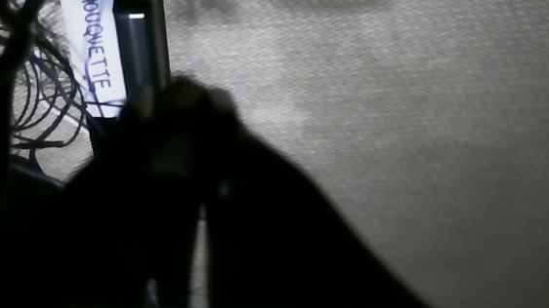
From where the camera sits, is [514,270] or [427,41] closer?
[427,41]

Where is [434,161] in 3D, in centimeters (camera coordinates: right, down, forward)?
(21.6, 1.0, 79.1)

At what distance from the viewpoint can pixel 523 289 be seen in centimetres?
94.2

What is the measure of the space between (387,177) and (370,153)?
51 millimetres

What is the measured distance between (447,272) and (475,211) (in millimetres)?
125

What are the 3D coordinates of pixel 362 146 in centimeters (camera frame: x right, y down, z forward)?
(11.6, -1.0, 76.6)

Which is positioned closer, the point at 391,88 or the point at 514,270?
the point at 391,88

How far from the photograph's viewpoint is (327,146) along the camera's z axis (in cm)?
76.1

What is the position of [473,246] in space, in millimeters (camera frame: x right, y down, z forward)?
(298, 142, 883)

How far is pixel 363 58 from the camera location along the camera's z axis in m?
0.695

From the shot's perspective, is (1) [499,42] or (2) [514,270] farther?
(2) [514,270]

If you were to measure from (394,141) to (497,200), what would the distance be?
0.193m

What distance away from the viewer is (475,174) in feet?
2.659

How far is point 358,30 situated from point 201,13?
191 mm

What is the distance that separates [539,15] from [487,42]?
61 millimetres

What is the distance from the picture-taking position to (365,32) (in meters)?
0.676

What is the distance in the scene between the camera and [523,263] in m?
0.912

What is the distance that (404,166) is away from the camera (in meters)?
0.791

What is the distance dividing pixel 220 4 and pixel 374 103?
243 millimetres

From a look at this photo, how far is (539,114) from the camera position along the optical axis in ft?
2.511

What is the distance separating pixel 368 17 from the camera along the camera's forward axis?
2.182ft
